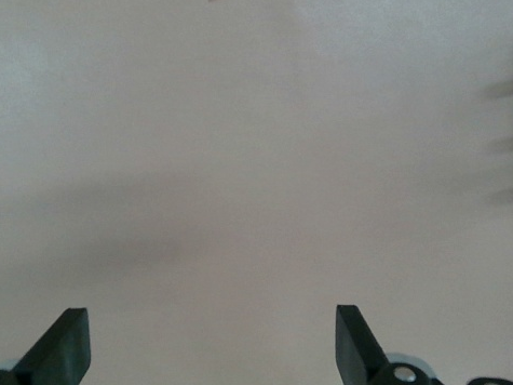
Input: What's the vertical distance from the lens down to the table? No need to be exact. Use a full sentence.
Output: The lens's height over the table is 569mm.
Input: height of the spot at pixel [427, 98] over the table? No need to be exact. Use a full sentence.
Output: Relative to the table, the height of the spot at pixel [427, 98] is 0mm.
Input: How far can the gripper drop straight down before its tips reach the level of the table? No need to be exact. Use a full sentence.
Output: To bring its tips level with the table, the hand must descend 418mm.
